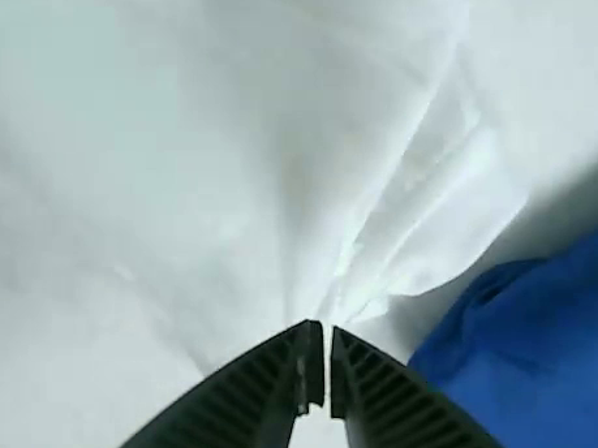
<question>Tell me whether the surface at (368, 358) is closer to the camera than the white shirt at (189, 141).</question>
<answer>Yes</answer>
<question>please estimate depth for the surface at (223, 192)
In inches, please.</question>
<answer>6.8 in</answer>
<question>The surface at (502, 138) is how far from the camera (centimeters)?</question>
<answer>17.1 cm</answer>
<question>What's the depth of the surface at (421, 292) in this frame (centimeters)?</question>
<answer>17.8 cm</answer>
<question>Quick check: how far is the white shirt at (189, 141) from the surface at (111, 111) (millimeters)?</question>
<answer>21 mm</answer>
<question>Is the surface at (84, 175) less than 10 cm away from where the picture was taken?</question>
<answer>No</answer>
